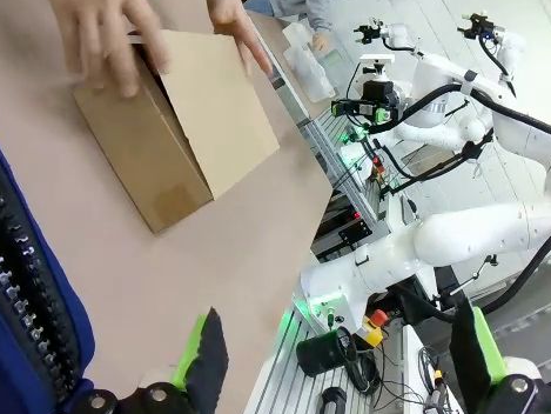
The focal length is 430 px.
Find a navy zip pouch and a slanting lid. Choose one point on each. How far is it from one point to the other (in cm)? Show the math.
Navy zip pouch: at (13, 338), depth ≈ 15.8 cm
Slanting lid: at (217, 106), depth ≈ 47.2 cm
Difference in the image plane ≈ 16.8 cm
Depth difference = 47.2 - 15.8 = 31.4 cm
Straight-line distance = √(difference in the image plane² + depth difference²) = √(16.8² + 31.4²) = 35.6 cm
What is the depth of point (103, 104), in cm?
38.6
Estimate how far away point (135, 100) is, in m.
0.378
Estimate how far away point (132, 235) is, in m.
0.397
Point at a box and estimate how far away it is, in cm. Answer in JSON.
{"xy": [181, 141], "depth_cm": 39.1}
